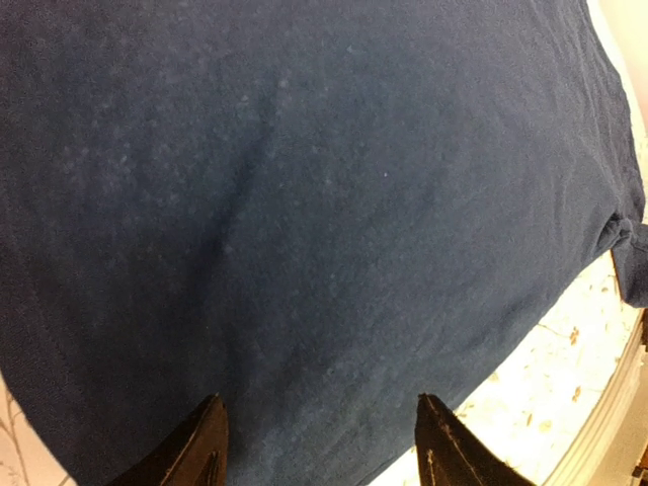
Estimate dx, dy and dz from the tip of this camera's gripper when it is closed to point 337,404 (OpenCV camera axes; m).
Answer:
(0.006, 0.013, 0.030)

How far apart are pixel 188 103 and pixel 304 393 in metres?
0.11

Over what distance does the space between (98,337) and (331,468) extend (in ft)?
0.34

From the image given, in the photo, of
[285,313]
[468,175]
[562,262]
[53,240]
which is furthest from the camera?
[562,262]

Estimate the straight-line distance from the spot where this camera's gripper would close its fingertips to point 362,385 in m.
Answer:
0.04

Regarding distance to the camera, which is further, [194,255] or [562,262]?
[562,262]

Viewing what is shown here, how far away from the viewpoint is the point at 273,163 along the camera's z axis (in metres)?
0.12

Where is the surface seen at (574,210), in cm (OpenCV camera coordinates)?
(19.4, -2.2, 21.4)

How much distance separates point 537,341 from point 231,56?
0.750 feet

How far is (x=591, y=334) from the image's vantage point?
0.23 meters

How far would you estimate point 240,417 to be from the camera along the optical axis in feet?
0.35

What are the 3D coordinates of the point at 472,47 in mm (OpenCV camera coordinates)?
(90, -113, 170)

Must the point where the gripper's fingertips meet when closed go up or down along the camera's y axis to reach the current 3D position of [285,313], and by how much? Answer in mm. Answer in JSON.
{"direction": "up", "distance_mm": 26}

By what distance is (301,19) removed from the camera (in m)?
0.12

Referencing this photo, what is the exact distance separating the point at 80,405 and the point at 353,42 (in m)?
0.17

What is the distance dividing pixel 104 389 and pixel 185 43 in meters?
0.12

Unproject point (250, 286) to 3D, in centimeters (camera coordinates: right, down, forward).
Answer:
(-2.3, 1.6, 11.2)

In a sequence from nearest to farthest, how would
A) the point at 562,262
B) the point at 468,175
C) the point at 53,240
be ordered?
the point at 53,240
the point at 468,175
the point at 562,262

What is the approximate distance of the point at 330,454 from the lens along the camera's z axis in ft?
0.40

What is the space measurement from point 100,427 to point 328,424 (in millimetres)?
85

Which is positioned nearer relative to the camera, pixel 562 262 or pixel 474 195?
pixel 474 195

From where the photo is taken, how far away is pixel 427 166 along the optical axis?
0.482 ft

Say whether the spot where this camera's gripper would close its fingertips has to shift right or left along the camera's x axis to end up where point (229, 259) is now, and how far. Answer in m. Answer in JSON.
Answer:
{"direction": "left", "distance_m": 0.030}

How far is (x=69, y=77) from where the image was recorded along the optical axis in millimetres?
87

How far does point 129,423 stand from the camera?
91mm

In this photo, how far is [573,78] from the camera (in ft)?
0.79

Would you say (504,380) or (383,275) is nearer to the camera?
(383,275)
